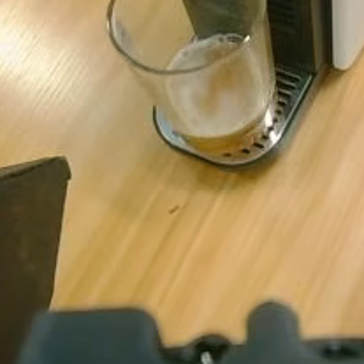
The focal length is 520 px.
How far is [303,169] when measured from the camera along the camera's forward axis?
0.31m

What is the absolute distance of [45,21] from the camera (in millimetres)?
410

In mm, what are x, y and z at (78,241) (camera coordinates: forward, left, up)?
(329, 61, -36)

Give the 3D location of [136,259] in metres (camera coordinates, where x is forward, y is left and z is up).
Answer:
(0.314, 0.026, -0.046)

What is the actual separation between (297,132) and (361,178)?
48 mm

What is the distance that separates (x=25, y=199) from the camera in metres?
0.11

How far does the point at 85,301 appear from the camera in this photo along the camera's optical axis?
12.28 inches

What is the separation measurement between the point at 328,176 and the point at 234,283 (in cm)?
8.3

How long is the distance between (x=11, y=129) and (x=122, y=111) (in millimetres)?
77

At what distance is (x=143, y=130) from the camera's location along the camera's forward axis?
1.143 feet

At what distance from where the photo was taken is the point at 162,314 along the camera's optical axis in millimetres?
296

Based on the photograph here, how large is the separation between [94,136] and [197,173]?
7.8 cm

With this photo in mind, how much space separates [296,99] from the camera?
0.975 ft

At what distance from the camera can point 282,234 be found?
294 mm

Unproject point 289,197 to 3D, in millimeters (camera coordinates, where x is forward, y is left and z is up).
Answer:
(302, -63, -9)

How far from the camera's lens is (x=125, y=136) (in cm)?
35.1

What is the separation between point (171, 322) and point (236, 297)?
0.126 feet
